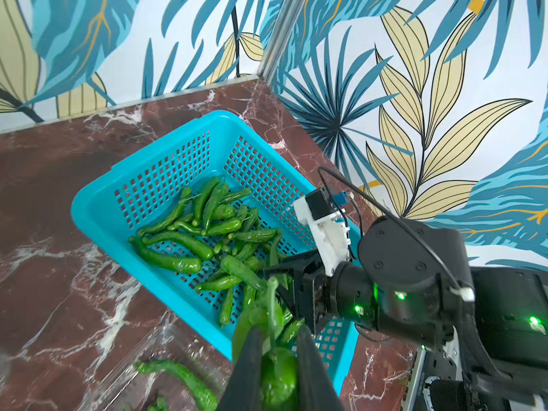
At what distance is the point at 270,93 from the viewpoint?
653 mm

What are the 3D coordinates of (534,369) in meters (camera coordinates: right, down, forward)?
(0.181, 0.107, 0.156)

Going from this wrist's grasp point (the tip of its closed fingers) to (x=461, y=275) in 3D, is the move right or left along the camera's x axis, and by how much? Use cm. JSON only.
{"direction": "right", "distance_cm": 12.9}

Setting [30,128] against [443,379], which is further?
[443,379]

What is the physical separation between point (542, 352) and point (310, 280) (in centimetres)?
17.4

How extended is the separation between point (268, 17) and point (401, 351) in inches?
30.08

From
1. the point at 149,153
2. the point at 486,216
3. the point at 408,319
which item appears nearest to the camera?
the point at 408,319

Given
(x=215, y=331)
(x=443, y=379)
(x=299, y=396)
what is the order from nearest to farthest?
1. (x=299, y=396)
2. (x=215, y=331)
3. (x=443, y=379)

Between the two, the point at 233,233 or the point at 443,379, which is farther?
the point at 443,379

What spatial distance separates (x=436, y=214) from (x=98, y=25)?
2.504 ft

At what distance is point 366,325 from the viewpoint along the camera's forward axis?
0.786ft

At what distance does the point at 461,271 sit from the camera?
15.9cm

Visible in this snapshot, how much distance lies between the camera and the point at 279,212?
0.437 metres

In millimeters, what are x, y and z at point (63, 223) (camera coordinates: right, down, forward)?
(-282, 22, 314)

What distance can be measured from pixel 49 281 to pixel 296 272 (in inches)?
11.72

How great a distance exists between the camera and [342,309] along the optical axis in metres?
0.250

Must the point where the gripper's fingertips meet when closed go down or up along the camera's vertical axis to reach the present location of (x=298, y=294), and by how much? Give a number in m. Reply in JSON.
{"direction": "down", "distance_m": 0.044}

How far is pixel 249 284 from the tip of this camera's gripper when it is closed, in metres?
0.264

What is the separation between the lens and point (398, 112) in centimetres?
53.4

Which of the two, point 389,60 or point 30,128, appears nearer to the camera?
point 30,128

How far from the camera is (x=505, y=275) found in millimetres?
189

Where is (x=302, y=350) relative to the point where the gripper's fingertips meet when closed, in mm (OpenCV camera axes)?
(7, -8, -24)

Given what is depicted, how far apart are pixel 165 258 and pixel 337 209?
247mm

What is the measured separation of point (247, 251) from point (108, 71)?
1.217ft

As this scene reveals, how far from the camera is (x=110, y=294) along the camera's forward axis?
0.988 ft

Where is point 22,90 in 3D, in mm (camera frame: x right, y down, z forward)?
(-355, -153, 331)

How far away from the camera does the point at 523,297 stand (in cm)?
17.5
